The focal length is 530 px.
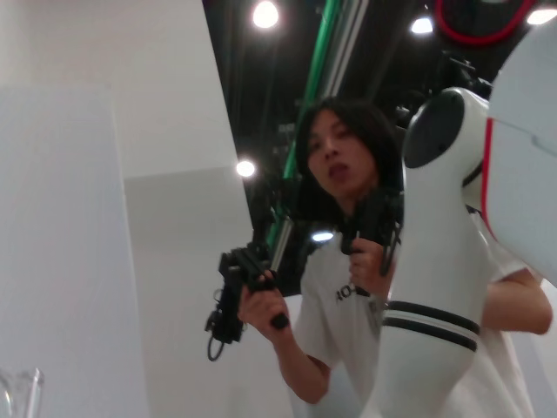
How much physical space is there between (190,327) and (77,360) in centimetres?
106.1

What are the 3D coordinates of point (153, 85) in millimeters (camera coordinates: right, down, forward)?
(-531, -562, 2378)

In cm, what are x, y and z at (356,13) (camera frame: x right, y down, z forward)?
(50.1, -118.8, 320.3)

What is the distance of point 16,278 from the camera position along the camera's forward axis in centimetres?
80.0

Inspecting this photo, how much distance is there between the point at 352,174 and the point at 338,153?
55 mm

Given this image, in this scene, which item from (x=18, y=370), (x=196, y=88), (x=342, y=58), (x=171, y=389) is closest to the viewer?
(x=18, y=370)

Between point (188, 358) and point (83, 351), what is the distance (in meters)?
1.004

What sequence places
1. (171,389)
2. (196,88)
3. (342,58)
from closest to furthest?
(171,389) < (196,88) < (342,58)

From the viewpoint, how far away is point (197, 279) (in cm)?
191.8

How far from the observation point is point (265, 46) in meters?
4.053

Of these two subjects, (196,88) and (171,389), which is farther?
(196,88)

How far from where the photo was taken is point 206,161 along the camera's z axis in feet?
7.218

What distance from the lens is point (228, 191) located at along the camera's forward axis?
83.95 inches

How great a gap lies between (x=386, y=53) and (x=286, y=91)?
0.966m

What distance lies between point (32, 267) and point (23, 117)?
283mm

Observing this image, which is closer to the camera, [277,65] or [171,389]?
[171,389]

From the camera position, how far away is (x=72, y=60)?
2.403m

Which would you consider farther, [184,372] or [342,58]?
[342,58]

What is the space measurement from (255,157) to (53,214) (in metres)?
4.360

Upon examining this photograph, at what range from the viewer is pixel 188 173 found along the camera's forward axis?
2.163 m

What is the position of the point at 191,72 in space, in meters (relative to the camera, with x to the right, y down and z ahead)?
(-0.369, -0.634, 2.429)

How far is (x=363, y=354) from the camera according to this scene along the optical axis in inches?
41.68

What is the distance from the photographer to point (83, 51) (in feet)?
7.975
